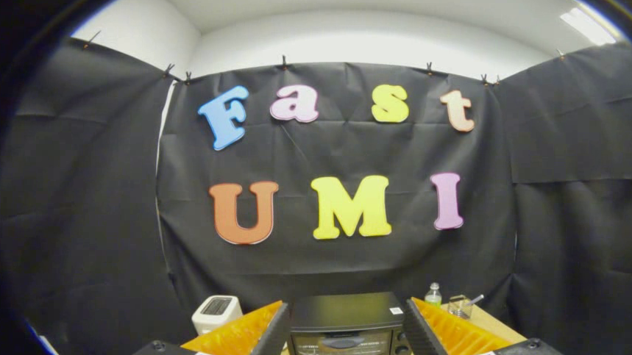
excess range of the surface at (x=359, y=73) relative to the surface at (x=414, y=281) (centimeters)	19.4
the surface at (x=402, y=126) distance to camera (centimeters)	113.9
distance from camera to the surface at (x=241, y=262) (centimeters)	98.8
